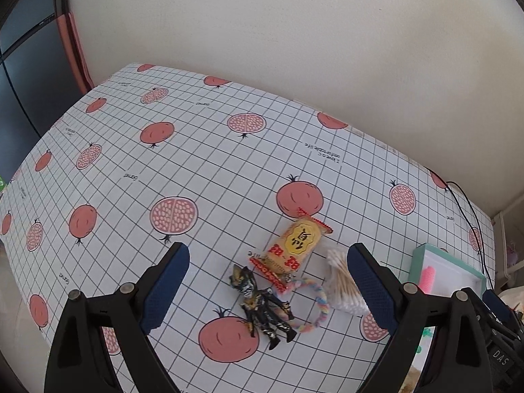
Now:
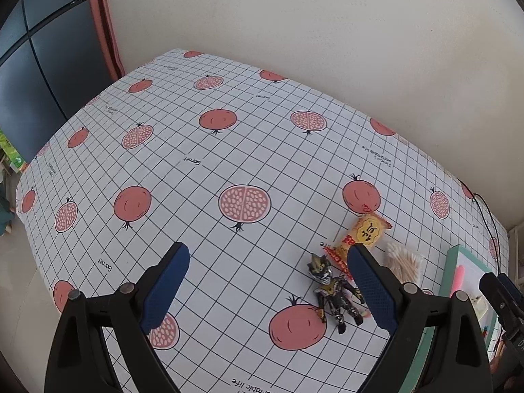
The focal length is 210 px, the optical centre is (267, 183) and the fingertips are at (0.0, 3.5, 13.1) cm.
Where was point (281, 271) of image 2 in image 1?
[207, 282]
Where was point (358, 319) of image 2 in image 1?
[289, 334]
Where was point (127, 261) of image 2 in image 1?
[79, 274]
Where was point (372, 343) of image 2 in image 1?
[316, 358]
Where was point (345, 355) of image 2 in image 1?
[284, 370]
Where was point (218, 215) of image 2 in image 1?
[150, 228]
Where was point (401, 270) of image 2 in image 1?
[345, 279]
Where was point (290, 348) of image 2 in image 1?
[223, 360]
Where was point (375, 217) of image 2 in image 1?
[311, 221]
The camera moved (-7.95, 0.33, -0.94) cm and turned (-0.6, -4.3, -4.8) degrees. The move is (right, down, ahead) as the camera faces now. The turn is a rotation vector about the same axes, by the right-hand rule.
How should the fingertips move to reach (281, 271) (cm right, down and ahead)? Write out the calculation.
In image 1: (207, 282)
Lens distortion: too large to triangulate
Depth ≈ 23.2 cm
Right of the camera ≈ 1.7 cm
Down from the camera ≈ 10.4 cm
From the fingertips = (right, down, depth) - fingertips = (1.7, 10.4, 23.2) - (0.0, 3.5, 13.1) = (1.7, 6.9, 10.1) cm
Between the fingers? no
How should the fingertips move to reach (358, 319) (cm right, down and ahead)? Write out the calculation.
In image 1: (289, 334)
Lens distortion: too large to triangulate
Depth ≈ 19.1 cm
Right of the camera ≈ 10.7 cm
Down from the camera ≈ 15.9 cm
From the fingertips = (right, down, depth) - fingertips = (10.7, 15.9, 19.1) - (0.0, 3.5, 13.1) = (10.7, 12.4, 6.0) cm
Between the fingers? no
